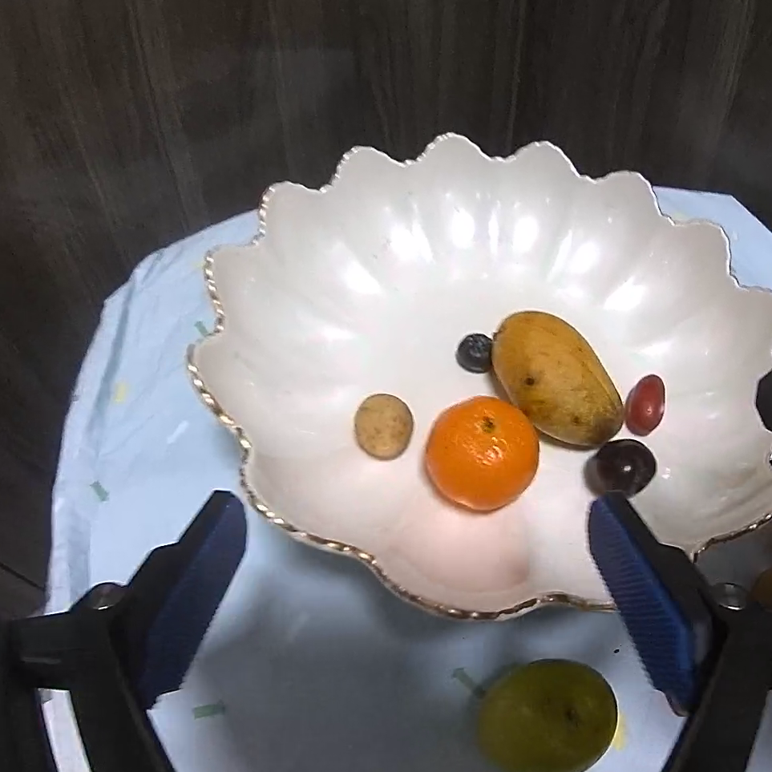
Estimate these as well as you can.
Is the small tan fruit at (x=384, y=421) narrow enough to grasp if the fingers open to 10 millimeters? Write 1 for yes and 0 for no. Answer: 0
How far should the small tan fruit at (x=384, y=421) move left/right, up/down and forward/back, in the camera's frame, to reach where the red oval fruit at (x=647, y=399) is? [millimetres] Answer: right 126 millimeters, then up 6 millimeters, then forward 18 millimeters
